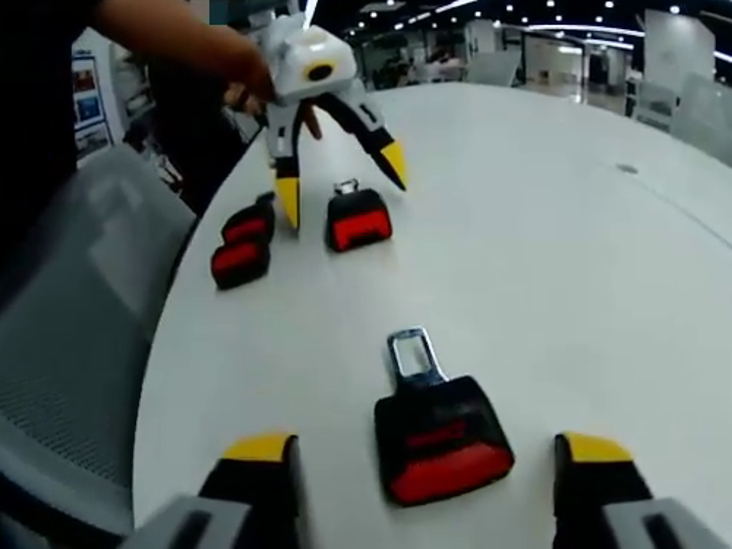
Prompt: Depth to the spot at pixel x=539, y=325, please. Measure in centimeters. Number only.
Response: 16

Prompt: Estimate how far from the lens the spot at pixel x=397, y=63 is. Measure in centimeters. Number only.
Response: 495

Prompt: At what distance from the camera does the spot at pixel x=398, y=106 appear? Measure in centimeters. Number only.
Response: 87

